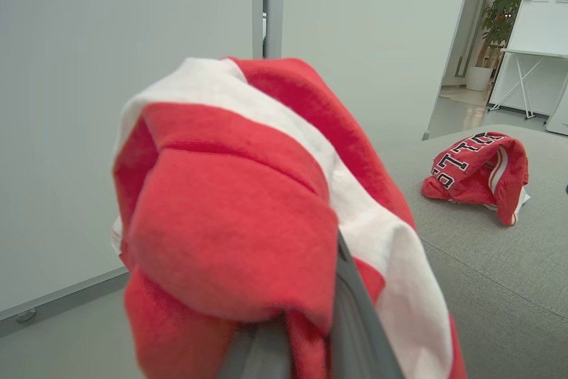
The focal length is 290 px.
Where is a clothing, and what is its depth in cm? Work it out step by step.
Location: (480, 170)
Edge pixels: (437, 155), (523, 186)
Size in pixels = sqrt((523 - 437)^2 + (186 - 155)^2) = 91 px
Real size: about 13.0 cm
Depth = focal length * real size / size in pixels = 290 * 13.0 / 91 = 41.4 cm
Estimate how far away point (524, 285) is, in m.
0.346
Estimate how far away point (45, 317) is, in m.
0.602
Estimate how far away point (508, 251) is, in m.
0.381
